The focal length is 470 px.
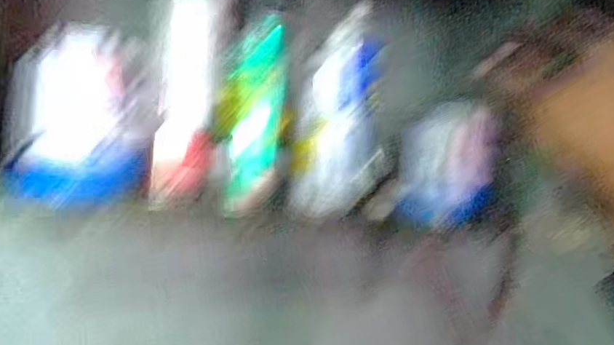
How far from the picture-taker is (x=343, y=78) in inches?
17.30

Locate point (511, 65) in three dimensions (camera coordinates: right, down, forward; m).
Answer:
(0.185, -0.097, 0.421)

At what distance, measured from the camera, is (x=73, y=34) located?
1.069 ft

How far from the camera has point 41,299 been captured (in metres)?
0.48

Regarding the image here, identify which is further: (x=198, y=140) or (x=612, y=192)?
(x=198, y=140)

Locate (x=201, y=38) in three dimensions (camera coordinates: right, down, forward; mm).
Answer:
(-99, -126, 439)

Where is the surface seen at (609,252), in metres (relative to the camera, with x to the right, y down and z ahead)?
(0.259, 0.068, 0.397)

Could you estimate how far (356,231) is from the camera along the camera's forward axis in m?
0.55

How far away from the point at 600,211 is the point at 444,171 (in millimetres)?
145

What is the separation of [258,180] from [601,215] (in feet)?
0.99

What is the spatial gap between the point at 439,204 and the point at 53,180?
0.36 metres

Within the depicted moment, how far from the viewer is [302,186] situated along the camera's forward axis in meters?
0.46

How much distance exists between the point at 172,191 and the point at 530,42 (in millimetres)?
341

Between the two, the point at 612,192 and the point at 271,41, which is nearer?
the point at 612,192

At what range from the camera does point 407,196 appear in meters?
0.51

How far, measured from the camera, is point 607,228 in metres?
0.39

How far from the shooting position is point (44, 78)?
1.069 ft

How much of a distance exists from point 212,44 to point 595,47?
316 millimetres

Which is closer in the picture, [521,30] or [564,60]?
[564,60]

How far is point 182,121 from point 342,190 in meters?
0.17

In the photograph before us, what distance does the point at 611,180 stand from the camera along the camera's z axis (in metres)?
0.34
